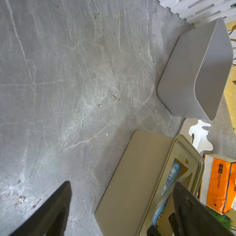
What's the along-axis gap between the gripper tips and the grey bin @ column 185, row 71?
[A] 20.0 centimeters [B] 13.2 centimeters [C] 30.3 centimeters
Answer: A
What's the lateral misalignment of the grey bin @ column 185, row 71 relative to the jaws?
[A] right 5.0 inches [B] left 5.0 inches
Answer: A
